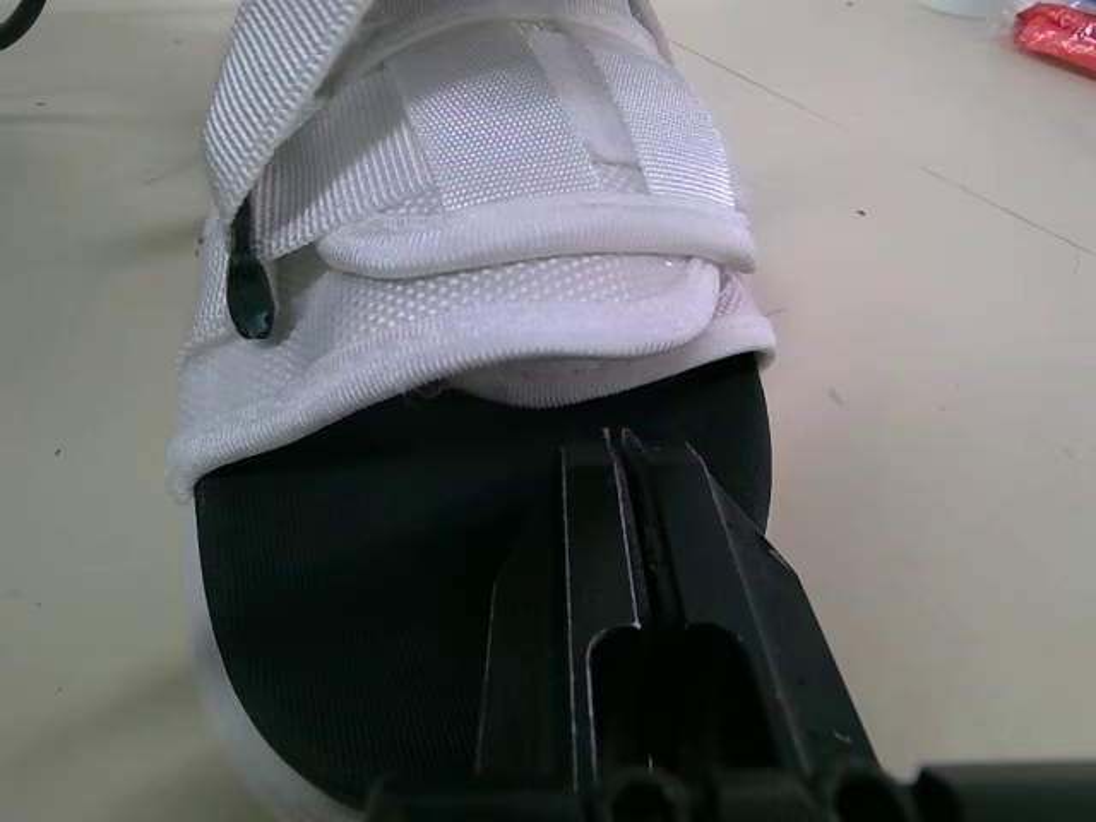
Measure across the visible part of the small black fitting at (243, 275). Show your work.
Actual size ≈ 1.8 cm
Opposite edges: (231, 224), (259, 339)
Size in pixels = sqrt((259 - 231)^2 + (339 - 224)^2) = 118 px
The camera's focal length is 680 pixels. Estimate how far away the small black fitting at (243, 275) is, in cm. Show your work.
Distance = focal length * actual size / size in pixels = 680 * 1.8 / 118 = 10.4 cm
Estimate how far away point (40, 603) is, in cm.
9.6
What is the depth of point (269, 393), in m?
0.103
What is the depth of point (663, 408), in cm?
12.0
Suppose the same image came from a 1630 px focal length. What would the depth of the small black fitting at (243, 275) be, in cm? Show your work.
Distance = focal length * actual size / size in pixels = 1630 * 1.8 / 118 = 24.9 cm
